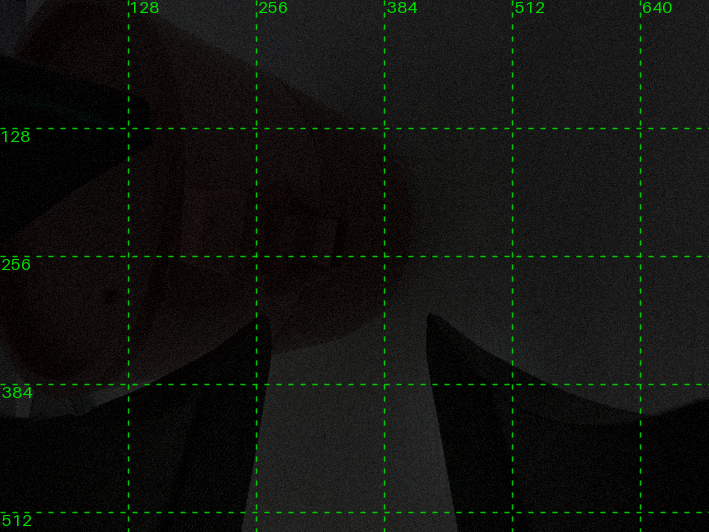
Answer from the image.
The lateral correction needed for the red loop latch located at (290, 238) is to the left.
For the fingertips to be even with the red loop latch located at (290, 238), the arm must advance 2.6 cm.
